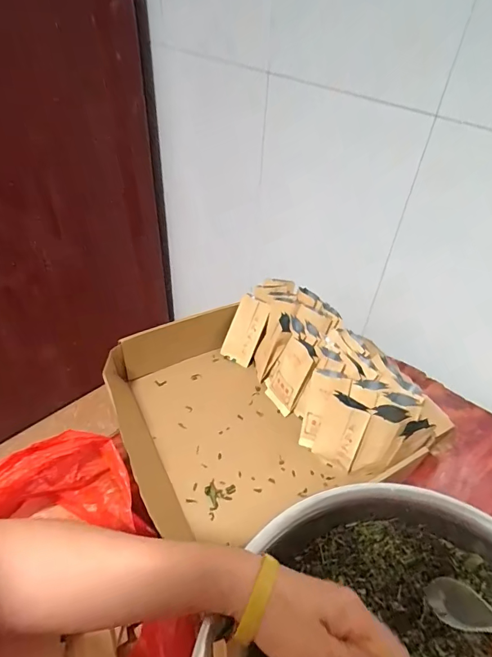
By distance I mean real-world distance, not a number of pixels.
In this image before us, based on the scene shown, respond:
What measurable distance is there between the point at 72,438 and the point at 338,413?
0.30 m

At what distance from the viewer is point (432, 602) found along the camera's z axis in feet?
1.14

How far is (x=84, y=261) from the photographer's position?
0.98 metres

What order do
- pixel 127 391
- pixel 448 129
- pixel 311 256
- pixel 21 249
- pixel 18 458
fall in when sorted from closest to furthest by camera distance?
pixel 18 458 → pixel 448 129 → pixel 127 391 → pixel 21 249 → pixel 311 256

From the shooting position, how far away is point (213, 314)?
606mm

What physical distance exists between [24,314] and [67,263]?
20.7 centimetres

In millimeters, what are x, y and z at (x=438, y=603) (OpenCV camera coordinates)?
(165, 237, 344)

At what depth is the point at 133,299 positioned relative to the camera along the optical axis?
1116mm

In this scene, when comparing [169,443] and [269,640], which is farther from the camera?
[169,443]

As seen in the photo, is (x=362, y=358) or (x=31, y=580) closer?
(x=31, y=580)

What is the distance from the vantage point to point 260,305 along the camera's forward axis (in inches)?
23.64

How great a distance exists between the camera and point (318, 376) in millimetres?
504

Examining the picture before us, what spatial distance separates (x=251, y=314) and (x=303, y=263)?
505 millimetres

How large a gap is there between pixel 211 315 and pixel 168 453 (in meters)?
0.21

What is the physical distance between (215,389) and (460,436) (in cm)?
35.0

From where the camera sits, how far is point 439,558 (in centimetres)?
37.1

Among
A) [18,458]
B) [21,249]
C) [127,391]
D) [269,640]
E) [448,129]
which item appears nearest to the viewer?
[269,640]

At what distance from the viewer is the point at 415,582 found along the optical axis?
350mm

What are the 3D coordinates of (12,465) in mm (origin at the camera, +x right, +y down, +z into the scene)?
(-212, 124, 363)

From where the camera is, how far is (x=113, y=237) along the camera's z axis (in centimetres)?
93.6

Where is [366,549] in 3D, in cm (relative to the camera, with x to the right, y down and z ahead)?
(11.3, 20.8, 37.6)

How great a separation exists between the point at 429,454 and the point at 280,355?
23.5 cm
